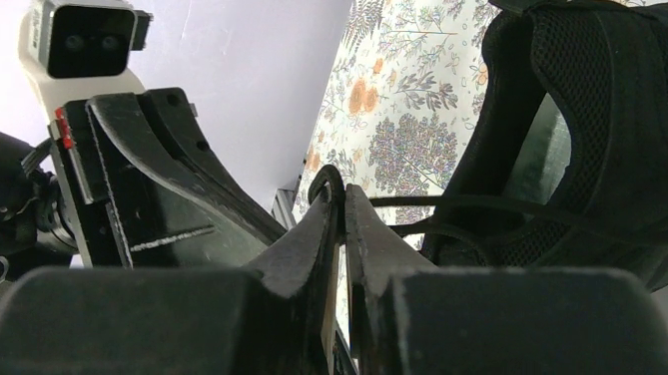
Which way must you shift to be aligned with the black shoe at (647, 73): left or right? right
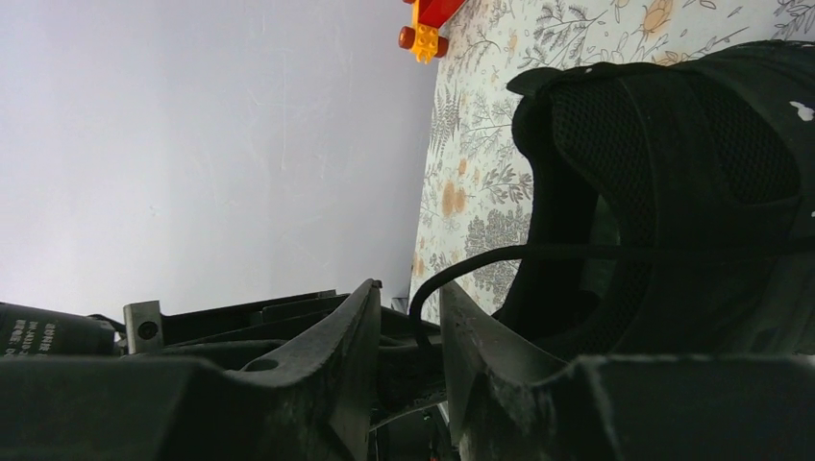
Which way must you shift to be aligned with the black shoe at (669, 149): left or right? right
